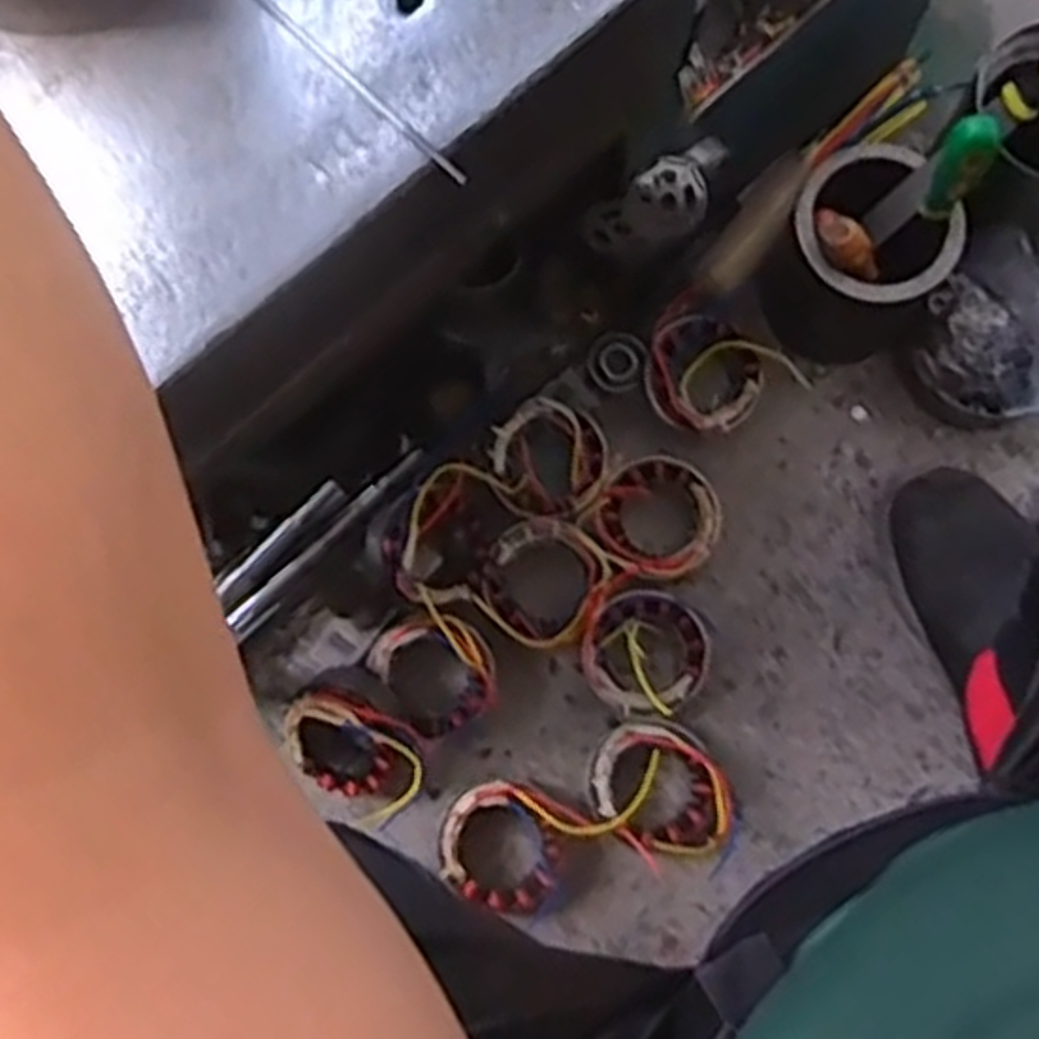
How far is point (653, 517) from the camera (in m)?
0.860
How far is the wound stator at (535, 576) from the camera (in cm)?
88.2
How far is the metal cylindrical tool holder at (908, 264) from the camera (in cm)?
87.7
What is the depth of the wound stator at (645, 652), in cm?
87.1
